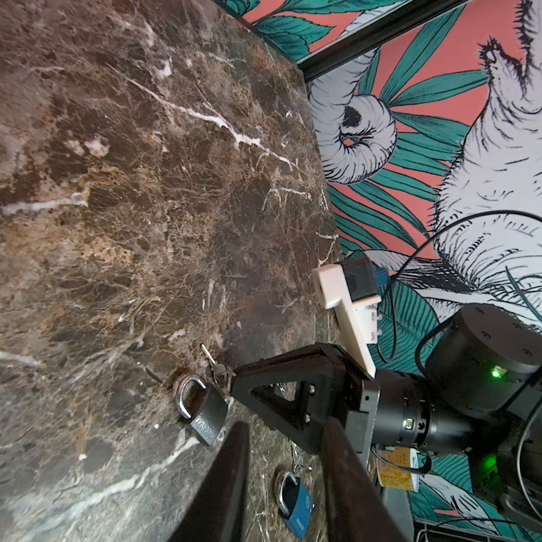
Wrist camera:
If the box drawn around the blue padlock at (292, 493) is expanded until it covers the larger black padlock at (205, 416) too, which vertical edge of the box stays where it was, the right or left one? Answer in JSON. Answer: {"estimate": "right"}
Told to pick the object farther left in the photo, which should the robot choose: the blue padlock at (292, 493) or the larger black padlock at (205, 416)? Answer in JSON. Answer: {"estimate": "the larger black padlock"}
